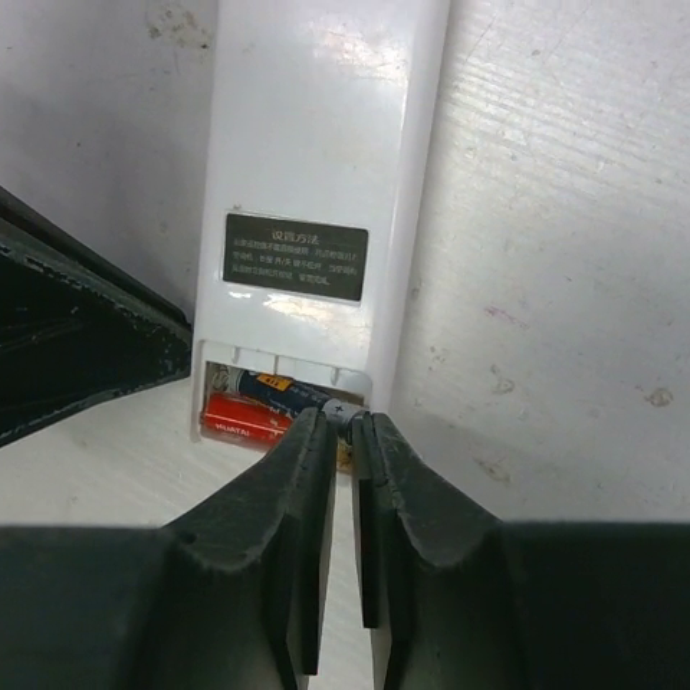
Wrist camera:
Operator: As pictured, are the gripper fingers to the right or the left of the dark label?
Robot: right
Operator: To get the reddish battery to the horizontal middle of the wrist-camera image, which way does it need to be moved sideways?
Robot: right
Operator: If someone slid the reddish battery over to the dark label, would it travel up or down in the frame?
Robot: up
